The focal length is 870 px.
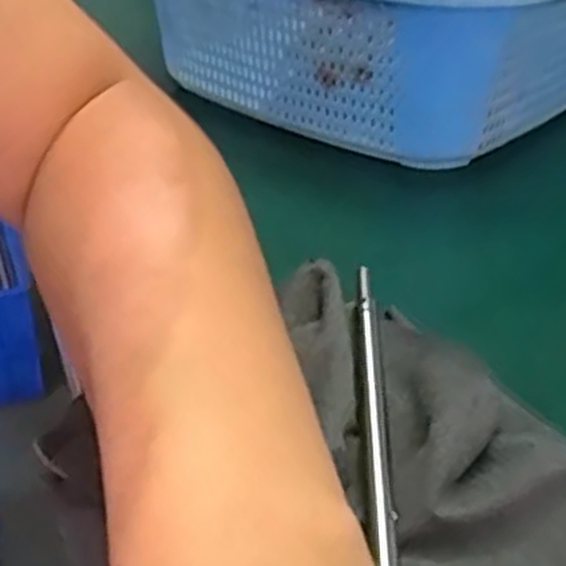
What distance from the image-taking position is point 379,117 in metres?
0.382

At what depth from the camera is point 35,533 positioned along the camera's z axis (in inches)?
42.34

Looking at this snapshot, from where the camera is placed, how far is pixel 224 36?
1.343 ft

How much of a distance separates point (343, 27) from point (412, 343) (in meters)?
0.156

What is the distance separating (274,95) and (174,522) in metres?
0.280

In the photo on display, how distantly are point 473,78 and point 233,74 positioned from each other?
0.407 ft

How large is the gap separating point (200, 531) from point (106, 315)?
0.072 meters

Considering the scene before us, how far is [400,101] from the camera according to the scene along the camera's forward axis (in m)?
0.369

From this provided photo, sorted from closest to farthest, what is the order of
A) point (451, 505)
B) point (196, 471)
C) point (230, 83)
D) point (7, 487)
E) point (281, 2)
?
point (196, 471), point (451, 505), point (281, 2), point (230, 83), point (7, 487)

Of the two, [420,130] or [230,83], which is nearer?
[420,130]

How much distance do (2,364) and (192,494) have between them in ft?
3.750

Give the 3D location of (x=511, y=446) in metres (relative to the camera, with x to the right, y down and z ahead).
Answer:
(0.061, 0.044, 0.235)

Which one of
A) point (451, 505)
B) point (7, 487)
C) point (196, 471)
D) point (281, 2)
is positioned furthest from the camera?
point (7, 487)

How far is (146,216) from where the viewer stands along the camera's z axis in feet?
0.778

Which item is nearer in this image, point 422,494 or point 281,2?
point 422,494

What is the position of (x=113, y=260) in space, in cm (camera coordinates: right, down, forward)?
(-4.4, -0.6, 22.8)

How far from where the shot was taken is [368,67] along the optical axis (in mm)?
365

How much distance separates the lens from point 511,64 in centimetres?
35.9

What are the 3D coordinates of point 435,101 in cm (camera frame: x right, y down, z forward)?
(6.5, -7.8, 36.6)

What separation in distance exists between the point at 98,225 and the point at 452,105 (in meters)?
0.186

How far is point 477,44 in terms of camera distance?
342mm

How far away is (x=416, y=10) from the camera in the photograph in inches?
12.96

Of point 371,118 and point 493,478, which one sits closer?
point 493,478
